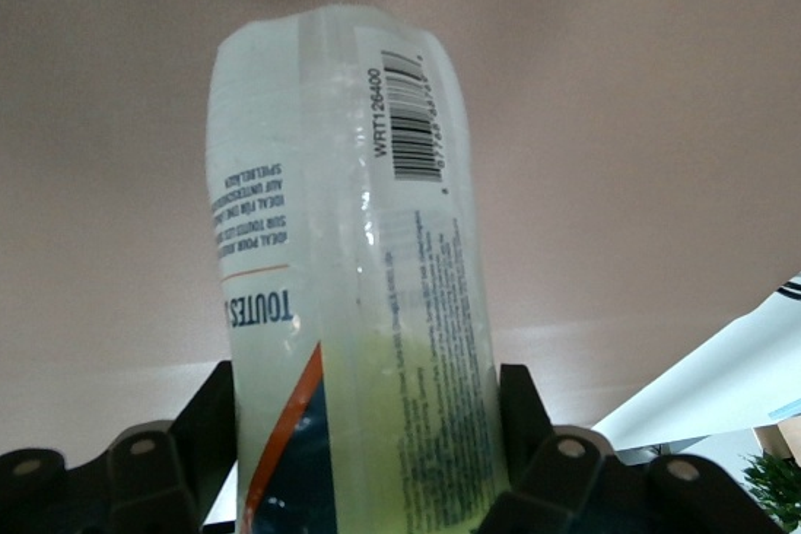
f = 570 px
From the image, estimate how long the barcode really is.
=> Around 3.1 cm.
